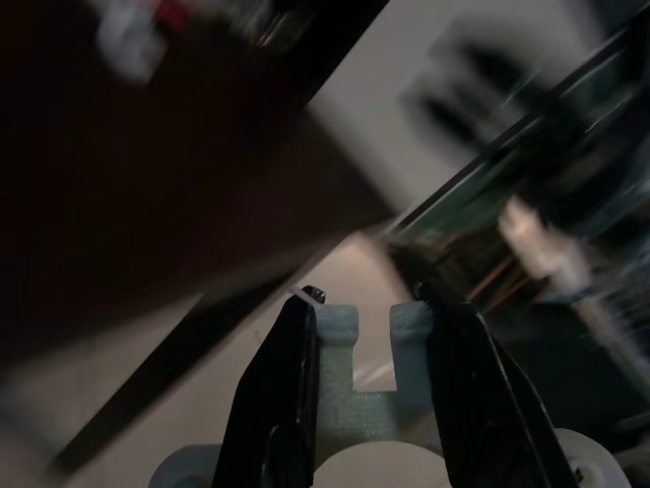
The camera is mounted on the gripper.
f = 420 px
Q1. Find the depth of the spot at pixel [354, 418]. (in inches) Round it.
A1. About 3in.

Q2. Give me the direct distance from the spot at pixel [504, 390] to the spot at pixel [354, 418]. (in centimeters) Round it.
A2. About 3cm.

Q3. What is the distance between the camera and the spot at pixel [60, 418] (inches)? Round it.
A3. About 28in.

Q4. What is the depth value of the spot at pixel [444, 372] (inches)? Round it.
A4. About 3in.

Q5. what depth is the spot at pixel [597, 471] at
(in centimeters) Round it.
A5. About 7cm.

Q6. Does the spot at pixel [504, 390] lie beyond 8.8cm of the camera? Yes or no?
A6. No.

